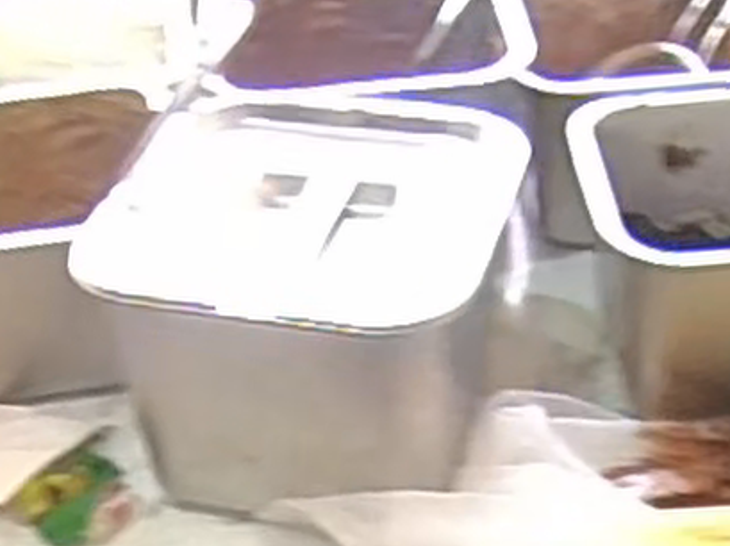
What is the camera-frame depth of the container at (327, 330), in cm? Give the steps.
Edge pixels: (67, 264), (502, 264)
True span across the line of sight ~ 16.5 cm
Apparent span = 502 - 67 = 435 px
Focal length ~ 1360 px
Distance from the camera = focal length * true span / apparent span = 1360 * 16.5 / 435 = 51.6 cm
